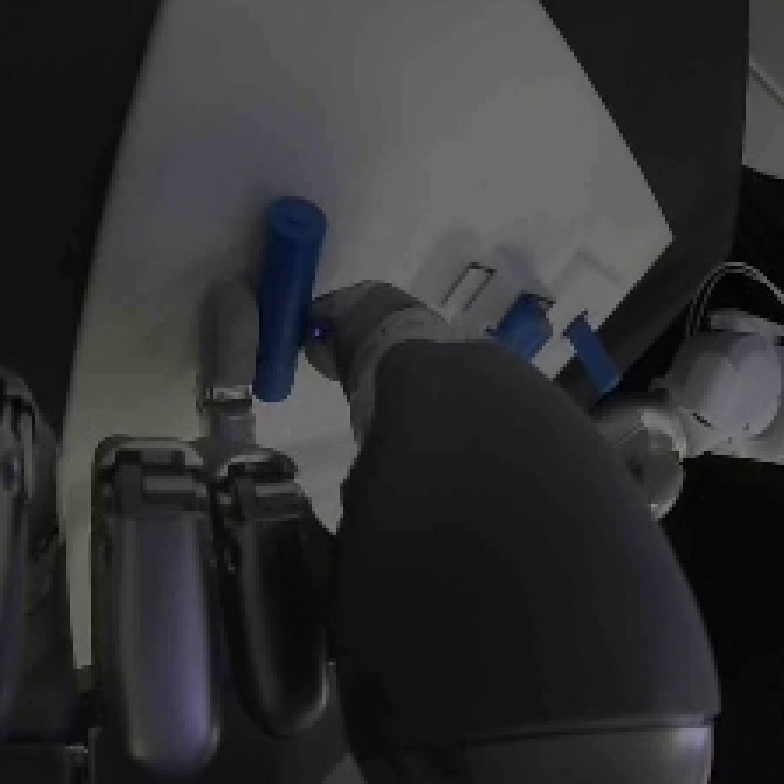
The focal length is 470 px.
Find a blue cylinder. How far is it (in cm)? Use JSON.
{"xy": [295, 232], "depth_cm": 10.7}
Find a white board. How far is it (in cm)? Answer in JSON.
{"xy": [337, 26], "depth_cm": 8.7}
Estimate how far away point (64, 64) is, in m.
0.068
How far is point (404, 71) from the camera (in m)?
0.103
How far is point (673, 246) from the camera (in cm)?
33.8
